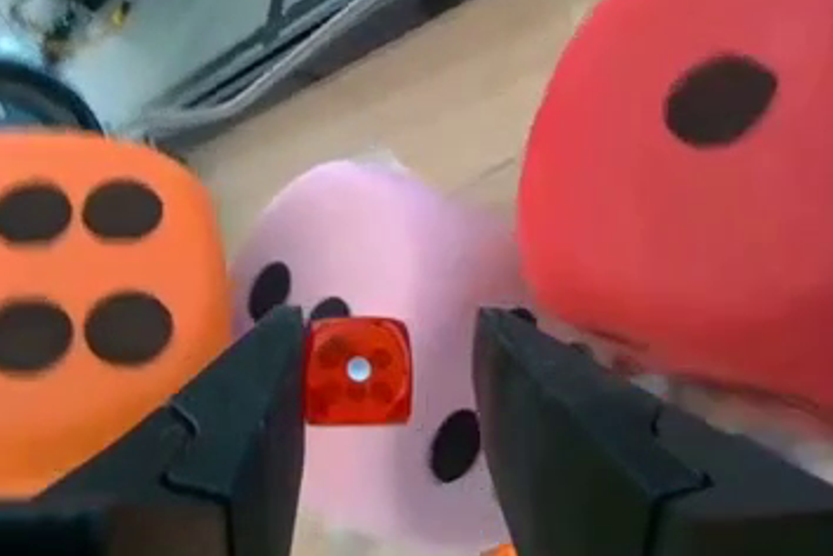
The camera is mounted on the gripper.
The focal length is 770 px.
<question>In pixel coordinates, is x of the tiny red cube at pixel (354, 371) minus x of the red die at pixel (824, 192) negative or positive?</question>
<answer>negative</answer>
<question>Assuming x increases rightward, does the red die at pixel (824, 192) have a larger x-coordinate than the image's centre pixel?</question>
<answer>yes</answer>
